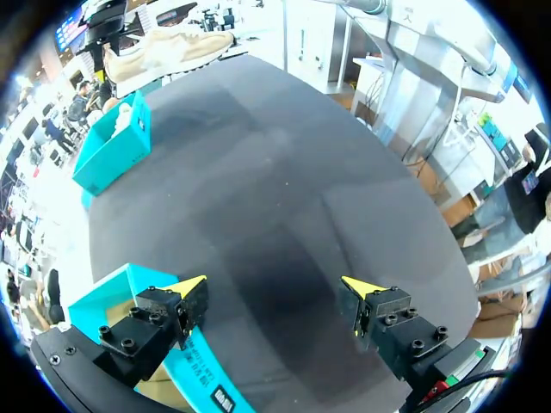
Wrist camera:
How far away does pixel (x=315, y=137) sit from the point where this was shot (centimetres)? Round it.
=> Depth: 46 cm.
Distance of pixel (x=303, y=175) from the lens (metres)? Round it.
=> Close to 0.41 m.
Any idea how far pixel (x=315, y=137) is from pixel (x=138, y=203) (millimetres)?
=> That's roughly 523 mm.
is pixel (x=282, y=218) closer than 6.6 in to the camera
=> No.
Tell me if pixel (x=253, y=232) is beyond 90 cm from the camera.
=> No.
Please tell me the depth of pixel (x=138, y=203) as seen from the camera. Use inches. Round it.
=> Roughly 16 in from the viewpoint.
